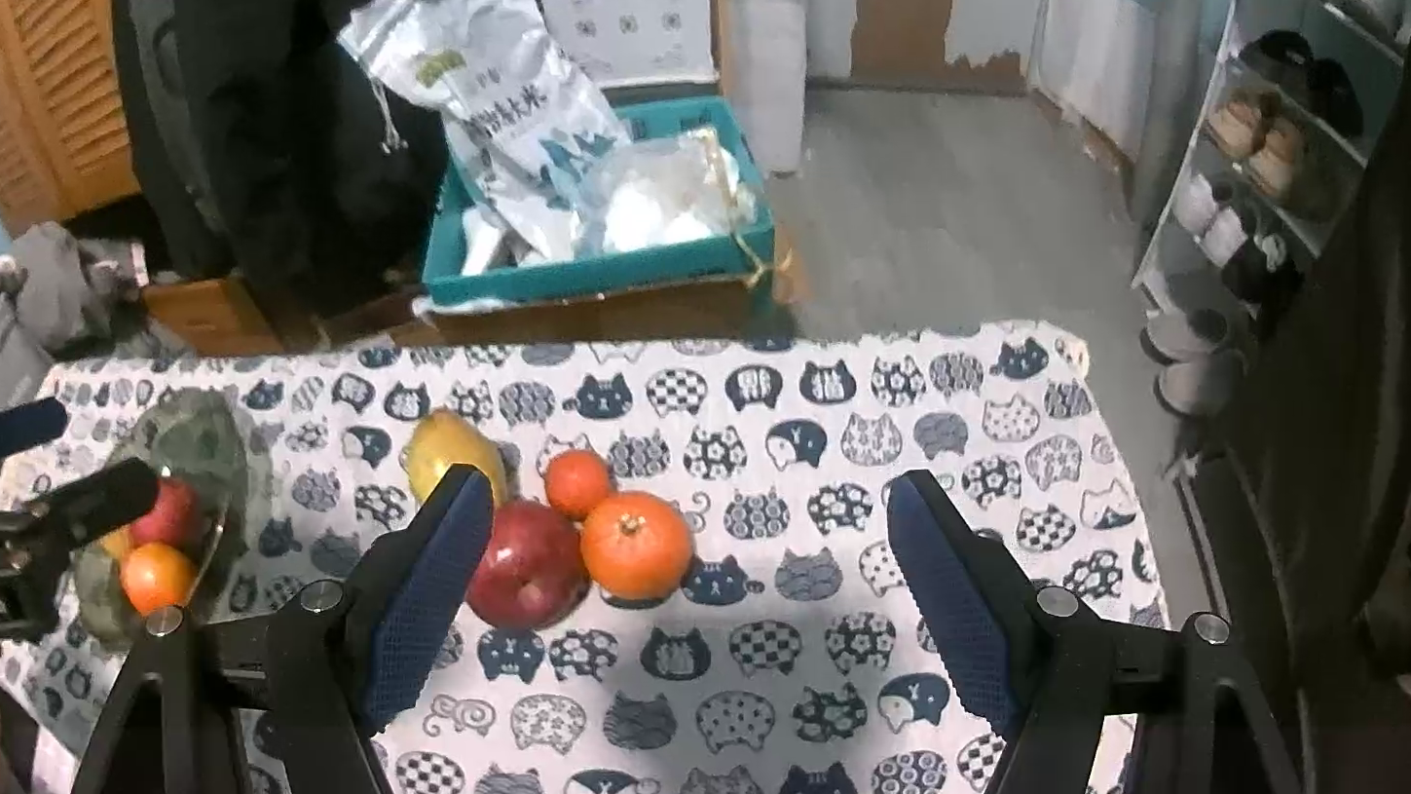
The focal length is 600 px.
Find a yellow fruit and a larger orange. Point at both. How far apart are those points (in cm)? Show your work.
Yellow fruit: pixel (446, 439), depth: about 33.7 cm
Larger orange: pixel (635, 541), depth: about 30.6 cm
Difference in the image plane: about 12.6 cm
Depth difference = 33.7 - 30.6 = 3.1 cm
Total distance = sqrt(difference in the image plane^2 + depth difference^2) = sqrt(12.6^2 + 3.1^2) = 13.0 cm
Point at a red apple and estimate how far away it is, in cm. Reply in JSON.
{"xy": [532, 576], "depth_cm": 29.4}
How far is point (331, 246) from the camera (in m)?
0.70
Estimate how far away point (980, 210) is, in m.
1.17
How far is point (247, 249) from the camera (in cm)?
59.0
